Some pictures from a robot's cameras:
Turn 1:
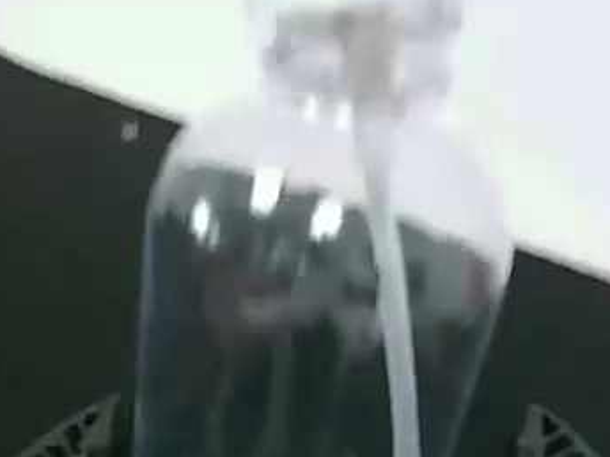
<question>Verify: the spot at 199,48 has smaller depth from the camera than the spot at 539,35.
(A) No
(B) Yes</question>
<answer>(A) No</answer>
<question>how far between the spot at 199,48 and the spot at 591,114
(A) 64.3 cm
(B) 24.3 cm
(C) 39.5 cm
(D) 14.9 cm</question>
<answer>(D) 14.9 cm</answer>
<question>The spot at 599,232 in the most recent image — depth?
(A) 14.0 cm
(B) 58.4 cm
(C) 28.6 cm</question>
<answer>(C) 28.6 cm</answer>
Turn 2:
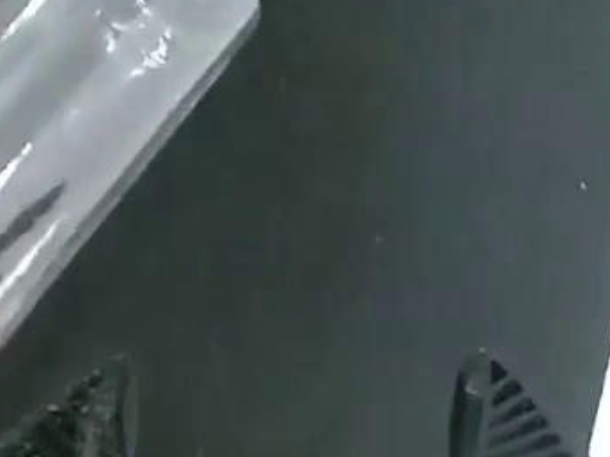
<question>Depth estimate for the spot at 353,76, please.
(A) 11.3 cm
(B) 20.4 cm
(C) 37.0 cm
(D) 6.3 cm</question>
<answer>(B) 20.4 cm</answer>
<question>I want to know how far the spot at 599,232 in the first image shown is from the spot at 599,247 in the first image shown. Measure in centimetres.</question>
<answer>0.5 cm</answer>
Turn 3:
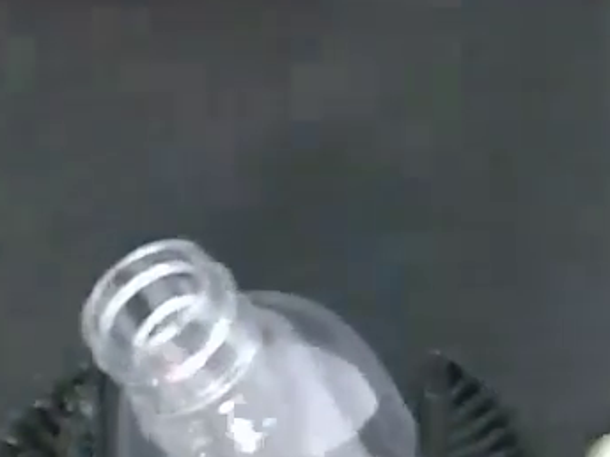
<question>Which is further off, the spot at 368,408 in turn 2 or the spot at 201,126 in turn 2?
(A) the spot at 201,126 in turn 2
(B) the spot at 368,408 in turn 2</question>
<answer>(B) the spot at 368,408 in turn 2</answer>
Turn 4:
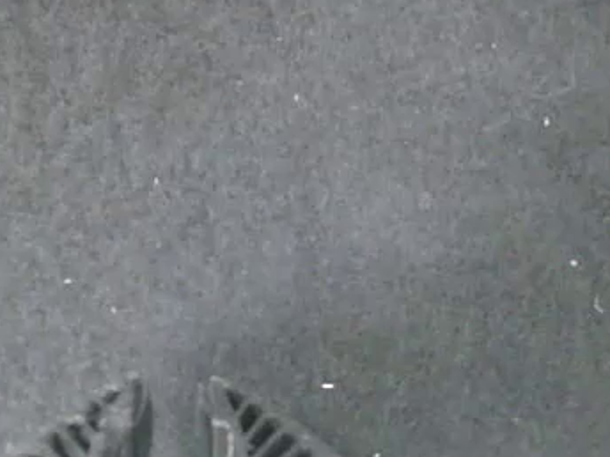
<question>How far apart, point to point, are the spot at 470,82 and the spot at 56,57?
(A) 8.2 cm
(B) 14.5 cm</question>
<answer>(A) 8.2 cm</answer>
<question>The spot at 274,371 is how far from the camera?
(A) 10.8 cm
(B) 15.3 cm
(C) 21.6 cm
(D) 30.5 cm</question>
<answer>(B) 15.3 cm</answer>
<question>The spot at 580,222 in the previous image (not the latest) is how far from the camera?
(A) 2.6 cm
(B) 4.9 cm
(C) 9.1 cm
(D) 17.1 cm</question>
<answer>(D) 17.1 cm</answer>
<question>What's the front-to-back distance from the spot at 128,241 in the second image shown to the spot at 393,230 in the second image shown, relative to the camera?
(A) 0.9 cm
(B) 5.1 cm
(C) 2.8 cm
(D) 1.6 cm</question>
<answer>(B) 5.1 cm</answer>
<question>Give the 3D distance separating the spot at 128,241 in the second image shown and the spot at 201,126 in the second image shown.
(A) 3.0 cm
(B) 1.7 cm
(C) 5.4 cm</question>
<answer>(A) 3.0 cm</answer>
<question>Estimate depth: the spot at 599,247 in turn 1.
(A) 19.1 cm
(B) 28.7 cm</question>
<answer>(B) 28.7 cm</answer>
